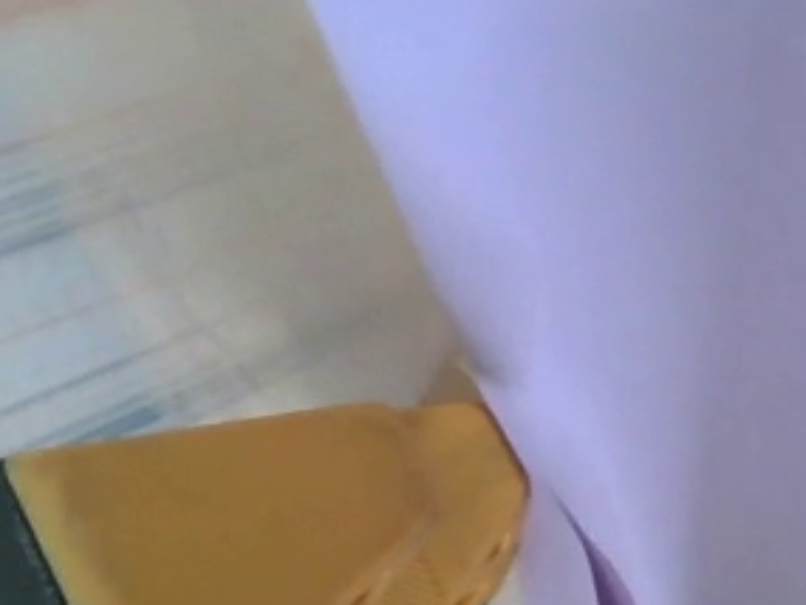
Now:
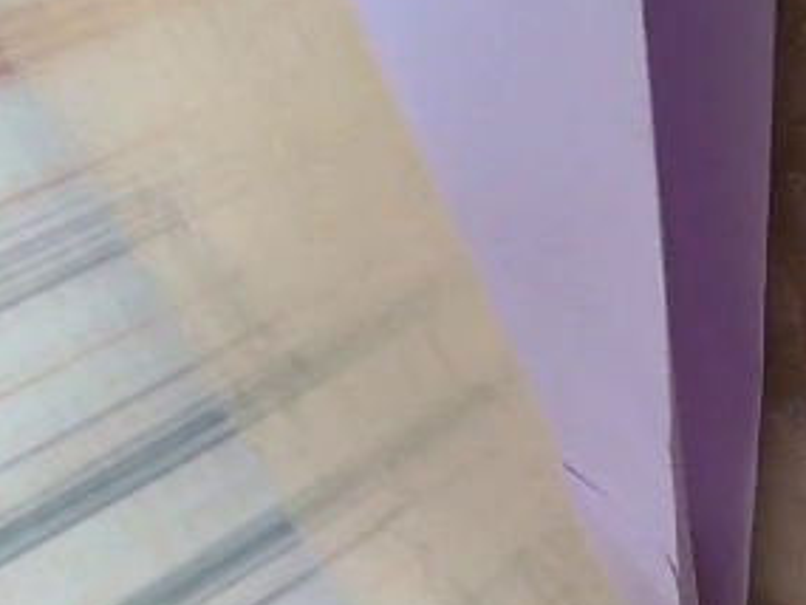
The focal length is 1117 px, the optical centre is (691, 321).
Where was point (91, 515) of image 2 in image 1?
hidden
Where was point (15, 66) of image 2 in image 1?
out of view
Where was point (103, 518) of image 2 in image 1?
hidden
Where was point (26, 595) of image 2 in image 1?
out of view
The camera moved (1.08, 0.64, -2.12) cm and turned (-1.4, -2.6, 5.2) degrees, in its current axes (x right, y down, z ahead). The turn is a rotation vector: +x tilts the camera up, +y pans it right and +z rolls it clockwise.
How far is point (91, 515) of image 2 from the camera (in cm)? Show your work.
Match in image 1: hidden, so can't triangulate
Depth ≈ 57.4 cm
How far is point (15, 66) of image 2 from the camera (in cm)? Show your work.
Match in image 1: out of view, so can't triangulate
Depth ≈ 52.8 cm
